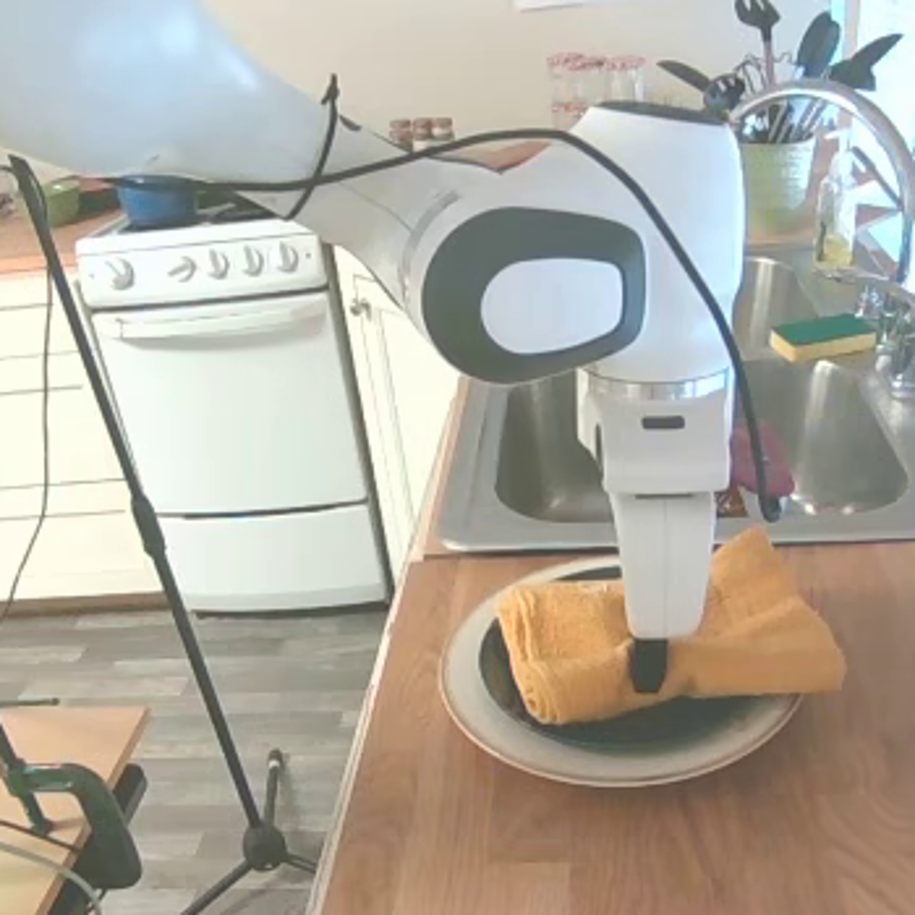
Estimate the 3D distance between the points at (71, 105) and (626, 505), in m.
0.30
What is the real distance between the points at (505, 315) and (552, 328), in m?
0.02
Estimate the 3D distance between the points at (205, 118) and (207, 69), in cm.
2.9
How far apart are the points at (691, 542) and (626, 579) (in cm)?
3.8
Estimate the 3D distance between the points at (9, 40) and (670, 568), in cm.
36.5
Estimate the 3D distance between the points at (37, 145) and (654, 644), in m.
0.43
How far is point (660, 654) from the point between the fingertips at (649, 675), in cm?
2.8
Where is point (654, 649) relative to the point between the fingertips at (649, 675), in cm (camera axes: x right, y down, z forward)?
-0.1, -2.0, -2.5
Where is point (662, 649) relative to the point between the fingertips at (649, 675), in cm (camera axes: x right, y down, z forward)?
0.4, -2.0, -2.5
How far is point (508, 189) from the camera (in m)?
0.49
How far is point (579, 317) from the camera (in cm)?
48.7
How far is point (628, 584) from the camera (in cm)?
52.6
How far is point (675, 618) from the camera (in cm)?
53.1
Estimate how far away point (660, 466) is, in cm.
50.8
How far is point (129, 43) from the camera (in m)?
0.40
